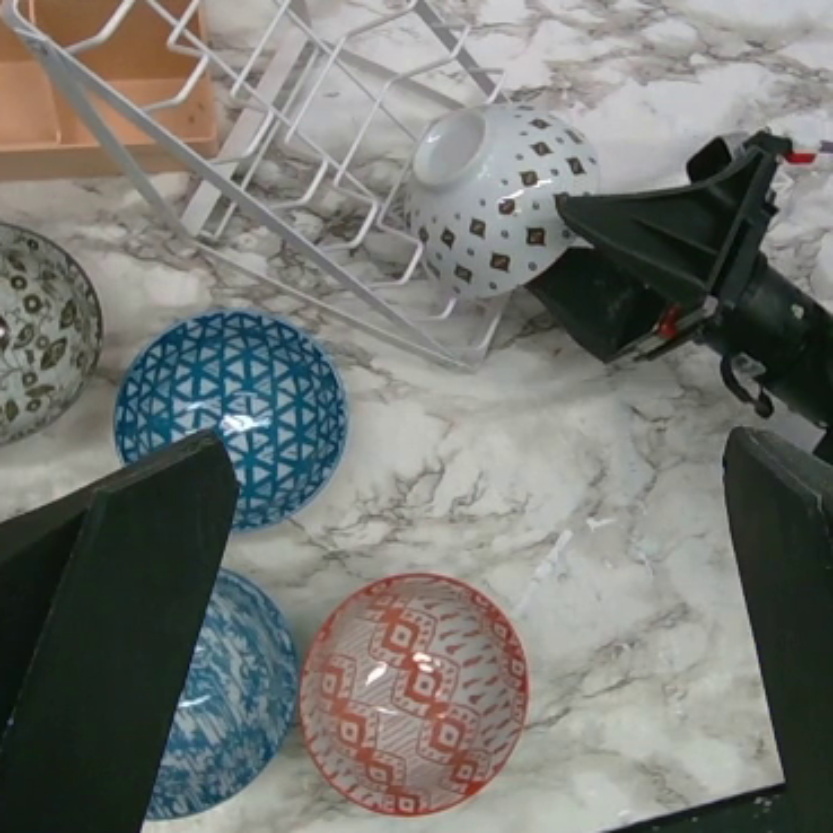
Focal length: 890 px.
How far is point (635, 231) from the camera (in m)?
0.43
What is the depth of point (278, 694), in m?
0.45
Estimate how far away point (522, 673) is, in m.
0.47
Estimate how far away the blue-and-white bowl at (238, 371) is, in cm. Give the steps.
Real span: about 11.6 cm
Opposite edges: (142, 353), (332, 469)
Apparent span = sqrt((332 - 142)^2 + (469 - 353)^2) = 223 px
Distance from the camera = focal length * real span / apparent span = 890 * 11.6 / 223 = 46.3 cm
